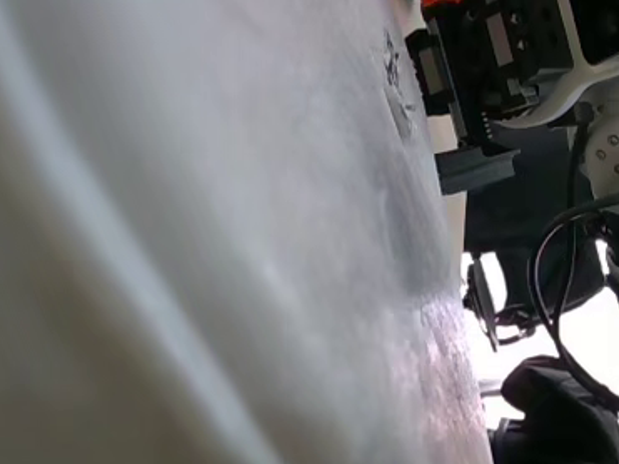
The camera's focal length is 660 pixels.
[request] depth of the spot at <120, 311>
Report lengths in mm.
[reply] Approximately 89 millimetres
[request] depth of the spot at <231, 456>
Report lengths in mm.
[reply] Approximately 93 millimetres
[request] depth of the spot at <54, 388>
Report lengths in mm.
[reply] Approximately 90 millimetres
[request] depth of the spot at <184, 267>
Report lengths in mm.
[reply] Approximately 94 millimetres
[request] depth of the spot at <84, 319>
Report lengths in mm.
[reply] Approximately 90 millimetres
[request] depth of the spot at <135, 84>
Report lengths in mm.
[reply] Approximately 88 millimetres
